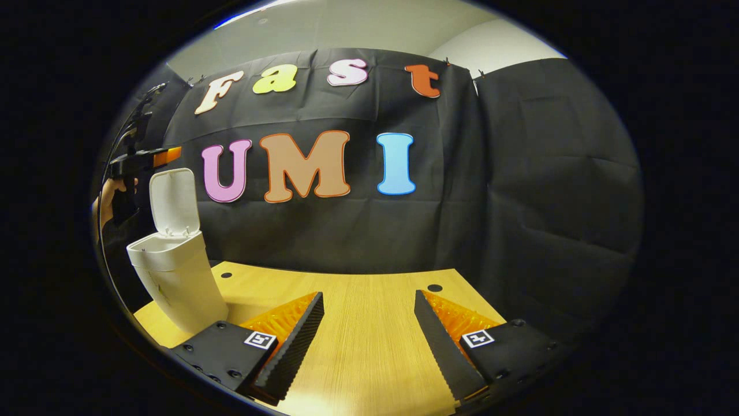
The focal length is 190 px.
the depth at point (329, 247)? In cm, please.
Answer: In camera coordinates, point (329, 247) has a depth of 79.1 centimeters.
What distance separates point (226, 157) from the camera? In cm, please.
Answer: The camera is separated from point (226, 157) by 65.3 centimeters.
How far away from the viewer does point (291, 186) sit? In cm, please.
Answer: In this image, the depth of point (291, 186) is roughly 72.3 centimeters.
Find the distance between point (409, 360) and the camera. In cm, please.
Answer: Seen from the camera, point (409, 360) lies at a depth of 29.1 centimeters.
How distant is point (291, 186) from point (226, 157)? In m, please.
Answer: Point (291, 186) lies at a distance from point (226, 157) of about 0.396 meters.
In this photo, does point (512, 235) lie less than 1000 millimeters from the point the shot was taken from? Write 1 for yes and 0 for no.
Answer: 1
